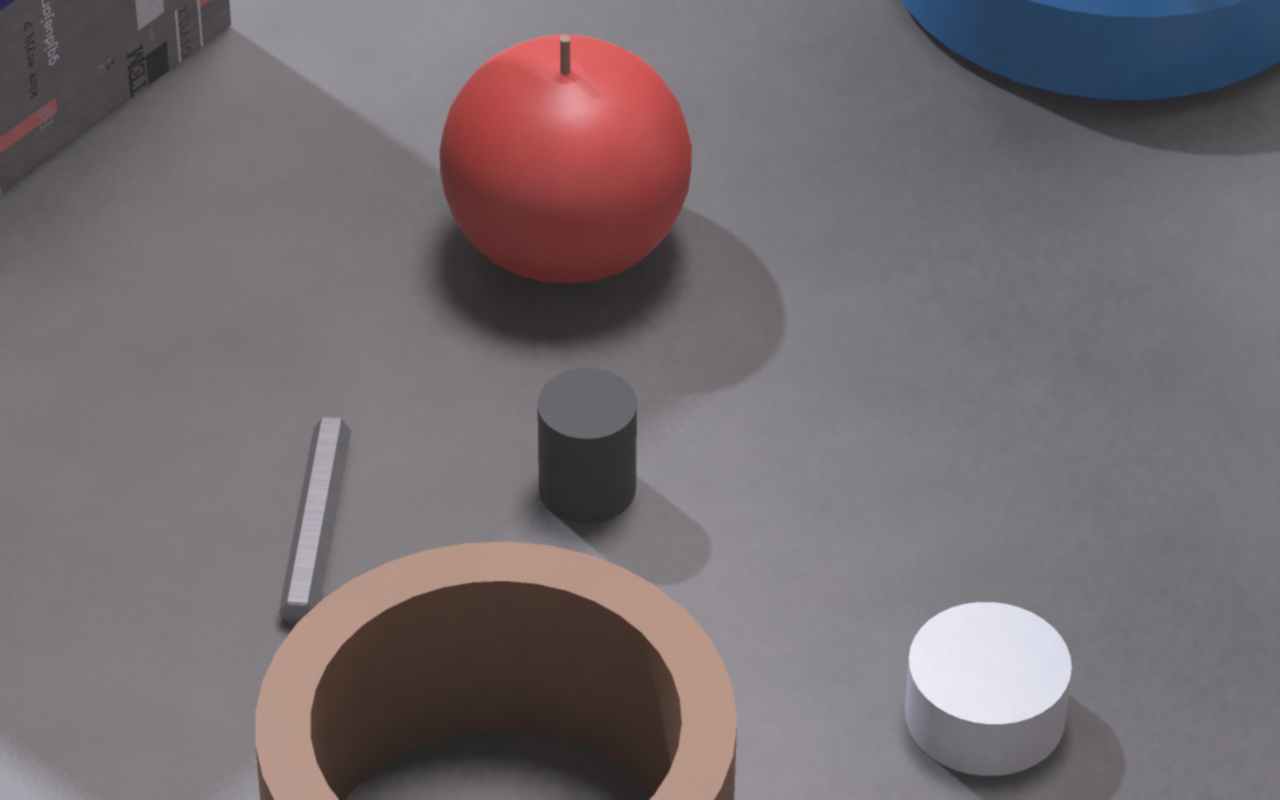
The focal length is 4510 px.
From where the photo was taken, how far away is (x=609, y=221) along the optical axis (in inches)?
41.22

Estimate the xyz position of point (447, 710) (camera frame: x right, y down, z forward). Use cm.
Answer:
(-4.2, 6.7, 97.4)

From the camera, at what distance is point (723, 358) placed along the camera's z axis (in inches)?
41.83

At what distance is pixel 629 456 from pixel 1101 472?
11.1 centimetres

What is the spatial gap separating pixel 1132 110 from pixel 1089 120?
0.038ft

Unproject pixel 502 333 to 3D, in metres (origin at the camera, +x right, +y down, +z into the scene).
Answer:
(-0.033, -0.016, 1.068)

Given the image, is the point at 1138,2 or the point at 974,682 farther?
the point at 1138,2

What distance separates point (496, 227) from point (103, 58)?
121 mm

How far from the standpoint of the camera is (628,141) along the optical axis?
104.5cm

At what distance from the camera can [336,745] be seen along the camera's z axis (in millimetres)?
951

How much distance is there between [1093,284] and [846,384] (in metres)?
0.069

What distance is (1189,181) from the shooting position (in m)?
1.107

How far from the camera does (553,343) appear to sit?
1.066 meters

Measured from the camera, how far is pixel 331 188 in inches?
43.42

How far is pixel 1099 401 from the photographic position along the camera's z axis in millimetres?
1053

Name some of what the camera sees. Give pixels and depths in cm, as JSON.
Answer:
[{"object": "cap", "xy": [587, 445], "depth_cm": 100.6}]

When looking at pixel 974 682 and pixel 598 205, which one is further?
pixel 598 205

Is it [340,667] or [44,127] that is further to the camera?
[44,127]
